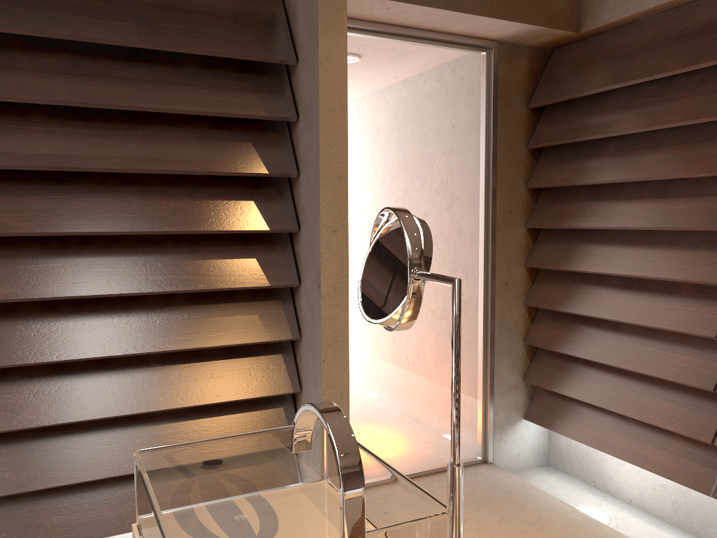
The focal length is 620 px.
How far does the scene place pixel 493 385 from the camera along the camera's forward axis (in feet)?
9.81

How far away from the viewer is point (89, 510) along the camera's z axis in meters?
1.95

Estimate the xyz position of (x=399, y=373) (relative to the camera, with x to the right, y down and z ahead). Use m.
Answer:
(0.18, 0.47, 2.78)

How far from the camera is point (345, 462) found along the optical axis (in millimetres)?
657

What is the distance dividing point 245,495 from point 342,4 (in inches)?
60.4

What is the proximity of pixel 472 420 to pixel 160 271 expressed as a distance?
67.3 inches

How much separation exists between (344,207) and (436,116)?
38.4 inches

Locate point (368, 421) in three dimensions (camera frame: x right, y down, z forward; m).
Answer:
(0.04, 0.67, 2.73)

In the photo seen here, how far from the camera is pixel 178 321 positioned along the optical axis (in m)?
2.03

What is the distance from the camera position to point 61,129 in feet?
6.10

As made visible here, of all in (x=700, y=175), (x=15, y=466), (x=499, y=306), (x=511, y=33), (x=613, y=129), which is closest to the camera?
(x=15, y=466)

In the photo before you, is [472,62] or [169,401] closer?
[169,401]

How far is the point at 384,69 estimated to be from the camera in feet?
8.69

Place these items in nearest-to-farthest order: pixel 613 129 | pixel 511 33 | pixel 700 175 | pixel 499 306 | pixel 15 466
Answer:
pixel 15 466, pixel 700 175, pixel 613 129, pixel 511 33, pixel 499 306

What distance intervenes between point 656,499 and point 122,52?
267 centimetres

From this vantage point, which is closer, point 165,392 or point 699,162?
point 165,392

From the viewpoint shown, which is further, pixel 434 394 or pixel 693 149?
pixel 434 394

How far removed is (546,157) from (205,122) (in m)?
1.66

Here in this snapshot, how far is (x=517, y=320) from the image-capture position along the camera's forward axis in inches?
119

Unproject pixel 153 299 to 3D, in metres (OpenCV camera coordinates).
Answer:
(-0.67, 0.10, 2.03)

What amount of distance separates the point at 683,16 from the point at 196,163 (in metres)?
1.90

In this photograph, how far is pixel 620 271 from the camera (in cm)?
251

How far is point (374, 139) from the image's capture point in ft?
8.69
